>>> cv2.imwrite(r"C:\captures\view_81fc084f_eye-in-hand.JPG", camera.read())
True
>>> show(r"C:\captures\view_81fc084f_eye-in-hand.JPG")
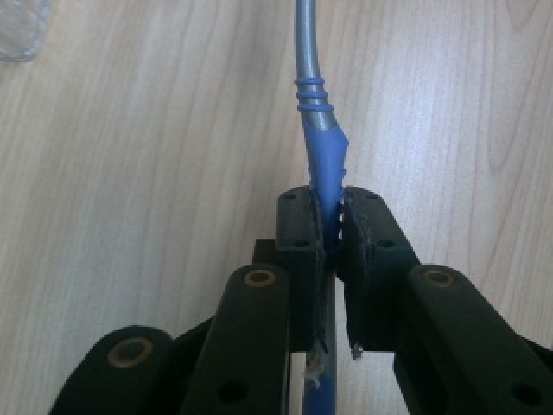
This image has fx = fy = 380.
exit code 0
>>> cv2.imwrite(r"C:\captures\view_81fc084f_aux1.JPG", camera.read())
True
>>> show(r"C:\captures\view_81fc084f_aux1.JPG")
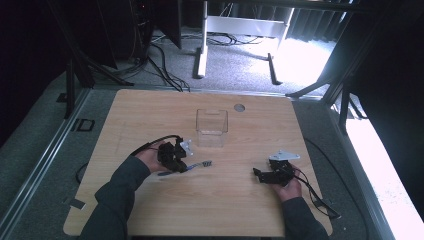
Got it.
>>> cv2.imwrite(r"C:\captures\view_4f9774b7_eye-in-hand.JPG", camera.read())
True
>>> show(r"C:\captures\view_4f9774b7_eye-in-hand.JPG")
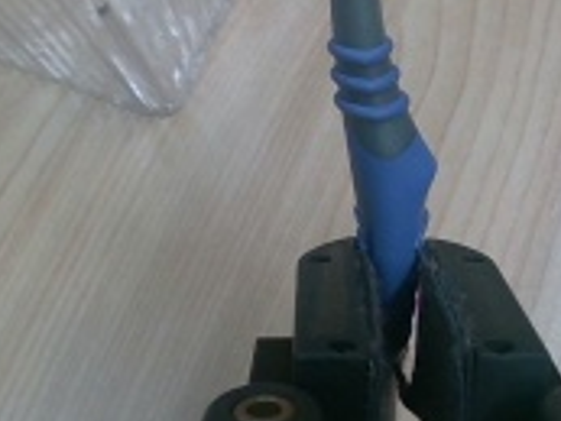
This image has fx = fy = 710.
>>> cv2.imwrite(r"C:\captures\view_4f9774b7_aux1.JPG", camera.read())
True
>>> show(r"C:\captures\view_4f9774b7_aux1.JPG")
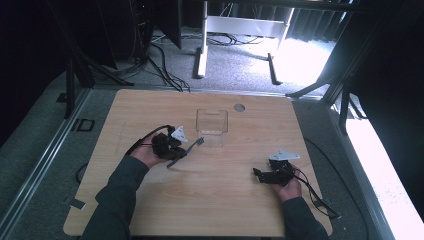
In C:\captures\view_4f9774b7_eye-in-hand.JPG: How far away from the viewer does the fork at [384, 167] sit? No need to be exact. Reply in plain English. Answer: Roughly 93 millimetres from the viewpoint.
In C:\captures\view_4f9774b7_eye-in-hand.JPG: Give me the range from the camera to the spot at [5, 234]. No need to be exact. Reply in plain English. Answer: I'd say 195 millimetres.
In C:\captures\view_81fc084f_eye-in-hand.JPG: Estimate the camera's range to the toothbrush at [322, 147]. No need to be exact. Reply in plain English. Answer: 92 millimetres or so.
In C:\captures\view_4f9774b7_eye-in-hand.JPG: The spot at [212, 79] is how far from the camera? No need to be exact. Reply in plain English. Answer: Close to 202 millimetres.
